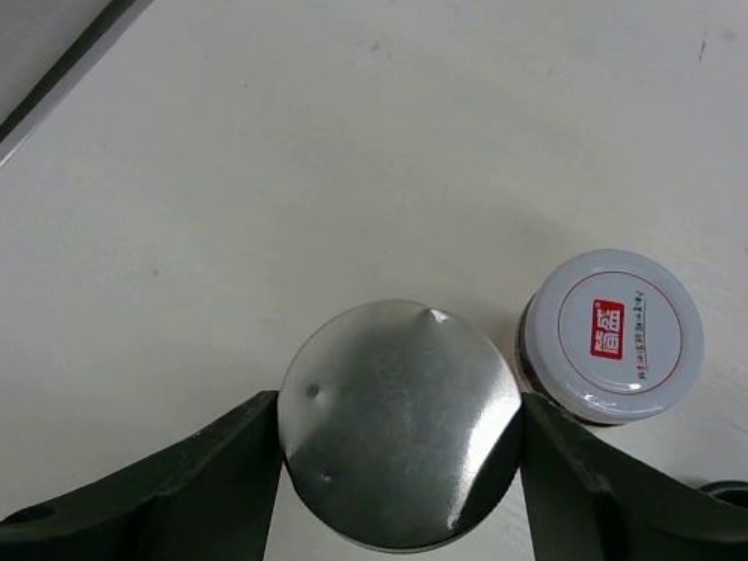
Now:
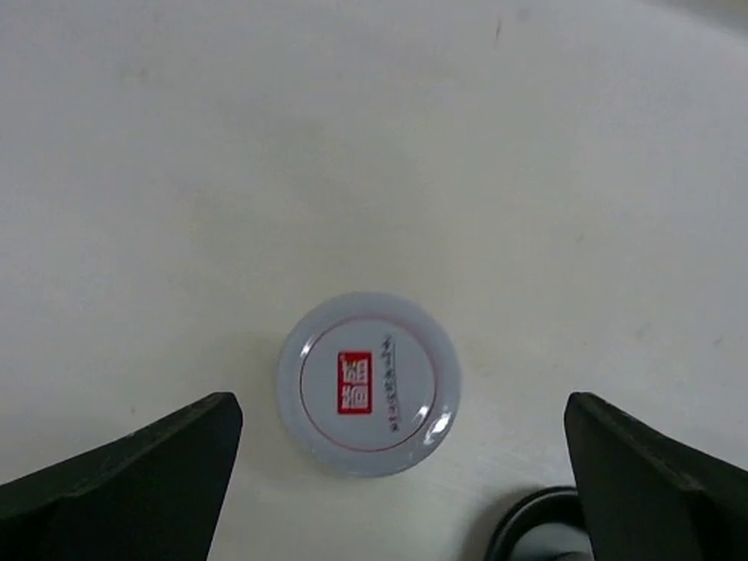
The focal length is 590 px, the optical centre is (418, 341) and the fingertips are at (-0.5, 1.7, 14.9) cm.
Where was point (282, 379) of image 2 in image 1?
[542, 316]
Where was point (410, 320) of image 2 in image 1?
[660, 281]
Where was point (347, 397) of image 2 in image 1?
[600, 341]
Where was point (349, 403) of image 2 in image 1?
[601, 346]
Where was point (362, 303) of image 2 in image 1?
[616, 259]
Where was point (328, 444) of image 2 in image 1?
[582, 381]
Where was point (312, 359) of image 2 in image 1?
[570, 302]
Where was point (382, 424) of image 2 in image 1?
[631, 371]
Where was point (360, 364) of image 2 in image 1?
[613, 313]
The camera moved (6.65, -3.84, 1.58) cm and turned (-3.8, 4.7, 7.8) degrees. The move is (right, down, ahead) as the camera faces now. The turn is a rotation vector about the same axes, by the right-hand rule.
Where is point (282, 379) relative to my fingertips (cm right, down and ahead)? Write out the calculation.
Same point in image 1: (542, 316)
Lens distortion: small
Corrected for the turn = (542, 316) rotated by (3.8, -4.7, -7.8) degrees = (486, 264)
Parallax in x = 486 - 282 = 204 px
Pixels from centre = 486 - 418 = 68 px
Depth = (focal length * move right - pixels from centre * move ahead) / parallax = (590 * 6.65 - 68 * 1.58) / 204 = (3923.5 - 107.44) / 204 = 3816.06 / 204 = 18.7 cm
Right of the camera = (x - centre x) * depth / focal length = (282 - 418) * 18.7 / 590 = -4.3 cm
Down from the camera = (y - centre y) * depth / focal length = (379 - 341) * 18.7 / 590 = 1.2 cm
Offset = (right, down, depth) - fingertips = (-4.3, 1.2, 18.7) - (-0.5, 1.7, 14.9) = (-3.8, -0.5, 3.8) cm
Would closing now pinch that exact spot? no
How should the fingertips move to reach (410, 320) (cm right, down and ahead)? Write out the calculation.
Same point in image 1: (660, 281)
Lens distortion: small
Corrected for the turn = (660, 281) rotated by (3.8, -4.7, -7.8) degrees = (595, 215)
Parallax in x = 595 - 410 = 185 px
Pixels from centre = 595 - 418 = 177 px
Depth = (focal length * move right - pixels from centre * move ahead) / parallax = (590 * 6.65 - 177 * 1.58) / 185 = (3923.5 - 279.66) / 185 = 3643.84 / 185 = 19.7 cm
Right of the camera = (x - centre x) * depth / focal length = (410 - 418) * 19.7 / 590 = -0.3 cm
Down from the camera = (y - centre y) * depth / focal length = (320 - 341) * 19.7 / 590 = -0.7 cm
Offset = (right, down, depth) - fingertips = (-0.3, -0.7, 19.7) - (-0.5, 1.7, 14.9) = (0.2, -2.4, 4.8) cm
Would closing now pinch that exact spot? no
